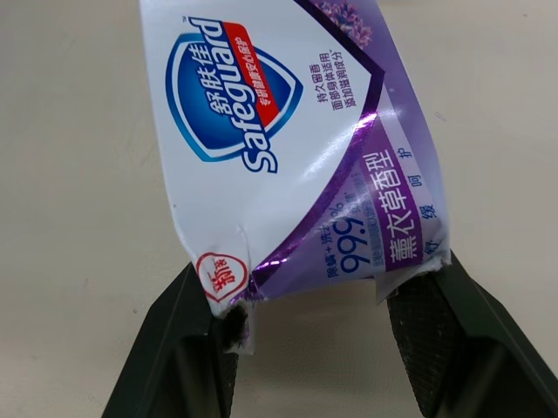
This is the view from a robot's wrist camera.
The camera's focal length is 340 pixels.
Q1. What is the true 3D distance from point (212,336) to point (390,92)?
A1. 0.066 m

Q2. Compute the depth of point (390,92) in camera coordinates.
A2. 0.079 m

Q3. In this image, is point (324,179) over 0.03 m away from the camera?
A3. yes

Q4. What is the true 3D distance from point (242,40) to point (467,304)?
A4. 0.077 m

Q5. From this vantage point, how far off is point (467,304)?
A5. 0.064 m

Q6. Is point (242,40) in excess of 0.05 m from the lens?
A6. yes

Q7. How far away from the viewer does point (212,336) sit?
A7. 0.063 m

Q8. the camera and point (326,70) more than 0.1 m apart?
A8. no

